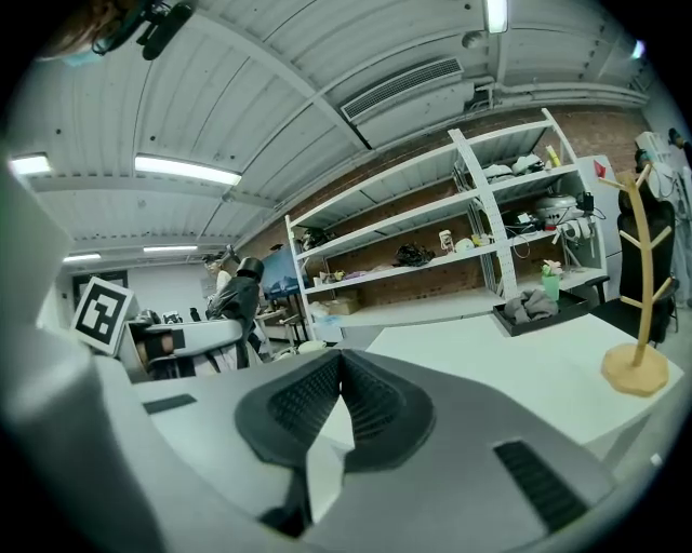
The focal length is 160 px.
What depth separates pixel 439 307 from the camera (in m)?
1.31

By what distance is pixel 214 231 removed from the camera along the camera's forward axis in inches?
129.76

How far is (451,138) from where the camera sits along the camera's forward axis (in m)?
1.36

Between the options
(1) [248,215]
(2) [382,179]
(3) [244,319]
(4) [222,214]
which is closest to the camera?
(3) [244,319]

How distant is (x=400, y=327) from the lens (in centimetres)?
72.6

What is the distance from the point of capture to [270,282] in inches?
97.95

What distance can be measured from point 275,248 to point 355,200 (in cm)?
146.5

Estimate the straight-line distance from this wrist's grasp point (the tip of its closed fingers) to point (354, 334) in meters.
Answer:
2.28

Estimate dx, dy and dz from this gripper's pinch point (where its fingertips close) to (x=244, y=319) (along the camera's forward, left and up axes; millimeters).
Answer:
(81, 122, -7)

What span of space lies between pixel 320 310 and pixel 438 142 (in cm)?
245.2

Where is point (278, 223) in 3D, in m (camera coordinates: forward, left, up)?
(2.965, 1.289, 0.962)

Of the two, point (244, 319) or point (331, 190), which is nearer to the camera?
point (244, 319)

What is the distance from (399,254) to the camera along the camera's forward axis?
1.31 meters

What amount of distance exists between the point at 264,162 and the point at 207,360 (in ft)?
8.40

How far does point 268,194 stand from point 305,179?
0.74 m

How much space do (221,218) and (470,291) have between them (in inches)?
172.79

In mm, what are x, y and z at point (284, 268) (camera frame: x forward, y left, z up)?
(2274, 867, 61)

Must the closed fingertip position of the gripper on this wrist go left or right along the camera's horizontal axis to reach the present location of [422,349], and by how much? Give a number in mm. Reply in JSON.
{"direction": "right", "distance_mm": 266}

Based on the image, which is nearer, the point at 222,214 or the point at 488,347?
the point at 488,347

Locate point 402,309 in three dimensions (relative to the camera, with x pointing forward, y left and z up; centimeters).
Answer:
(159.4, -58.9, -37.7)

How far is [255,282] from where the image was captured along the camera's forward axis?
231 millimetres

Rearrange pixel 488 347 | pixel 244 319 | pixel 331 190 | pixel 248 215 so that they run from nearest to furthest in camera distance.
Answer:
pixel 244 319 → pixel 488 347 → pixel 331 190 → pixel 248 215

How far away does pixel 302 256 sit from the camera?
1811mm

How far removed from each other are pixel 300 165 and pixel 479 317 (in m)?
2.69

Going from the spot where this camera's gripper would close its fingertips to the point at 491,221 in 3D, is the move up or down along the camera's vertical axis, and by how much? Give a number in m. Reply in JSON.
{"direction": "up", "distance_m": 0.408}

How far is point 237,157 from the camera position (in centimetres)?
156.9

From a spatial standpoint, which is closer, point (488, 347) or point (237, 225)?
point (488, 347)
